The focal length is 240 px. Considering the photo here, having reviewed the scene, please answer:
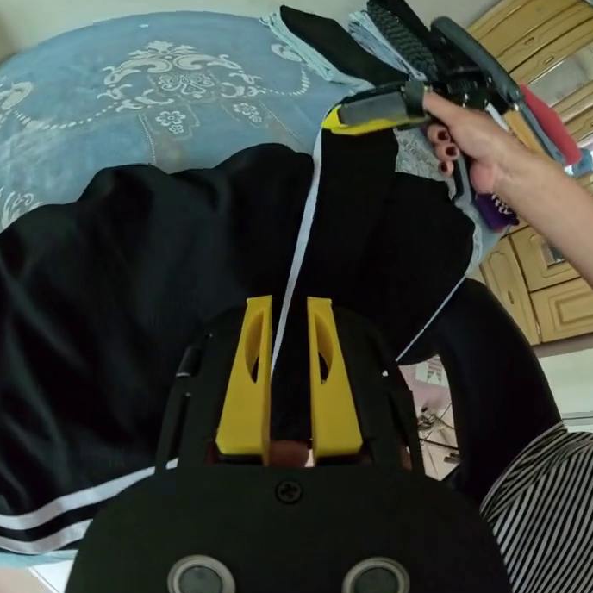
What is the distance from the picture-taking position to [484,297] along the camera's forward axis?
433 mm

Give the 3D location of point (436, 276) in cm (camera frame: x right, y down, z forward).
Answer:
(24.1, -3.7, 37.8)

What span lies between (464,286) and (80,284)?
0.637 meters

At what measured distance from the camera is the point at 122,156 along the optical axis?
23.8cm

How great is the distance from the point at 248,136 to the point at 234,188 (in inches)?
6.92

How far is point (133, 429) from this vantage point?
6.38 inches

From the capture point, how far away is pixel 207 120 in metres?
0.306

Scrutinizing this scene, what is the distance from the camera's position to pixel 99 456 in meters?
0.139

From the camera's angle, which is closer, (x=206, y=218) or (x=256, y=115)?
(x=206, y=218)

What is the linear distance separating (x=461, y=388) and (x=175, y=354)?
53.0 cm

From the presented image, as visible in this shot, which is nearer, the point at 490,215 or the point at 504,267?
the point at 490,215

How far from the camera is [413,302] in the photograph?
1.102 feet

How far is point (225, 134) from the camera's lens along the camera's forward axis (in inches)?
12.16

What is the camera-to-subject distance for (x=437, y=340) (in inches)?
19.59

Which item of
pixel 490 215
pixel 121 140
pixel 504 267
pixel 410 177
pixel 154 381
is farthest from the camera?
pixel 504 267

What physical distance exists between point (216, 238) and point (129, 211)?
9.4cm

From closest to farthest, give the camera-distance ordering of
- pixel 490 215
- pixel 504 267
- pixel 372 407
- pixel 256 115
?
pixel 372 407 < pixel 256 115 < pixel 490 215 < pixel 504 267

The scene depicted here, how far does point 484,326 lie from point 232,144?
1.840 ft

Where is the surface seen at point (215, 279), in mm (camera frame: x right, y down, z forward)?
(-74, -16, 216)

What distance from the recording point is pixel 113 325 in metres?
0.177

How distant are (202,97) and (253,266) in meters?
0.345

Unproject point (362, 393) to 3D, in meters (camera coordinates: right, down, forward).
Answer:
(0.022, 0.032, 0.075)

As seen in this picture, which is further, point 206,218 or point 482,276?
point 482,276
